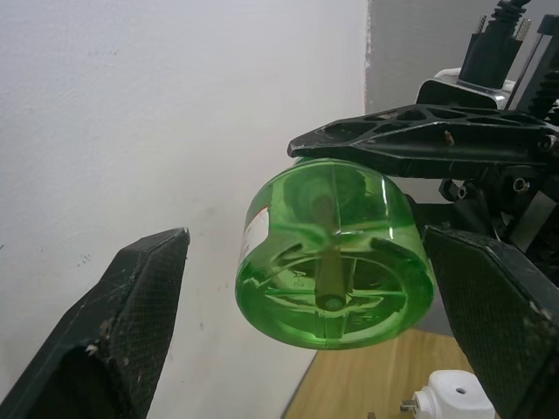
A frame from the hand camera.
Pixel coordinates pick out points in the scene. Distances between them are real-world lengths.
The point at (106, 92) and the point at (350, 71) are 0.42 m apart.
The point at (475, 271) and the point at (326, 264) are 0.03 m apart.
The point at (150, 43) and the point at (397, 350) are 0.49 m apart.
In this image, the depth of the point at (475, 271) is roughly 0.08 m.
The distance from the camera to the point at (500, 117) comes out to 0.11 m.
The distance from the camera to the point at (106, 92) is 0.16 m.
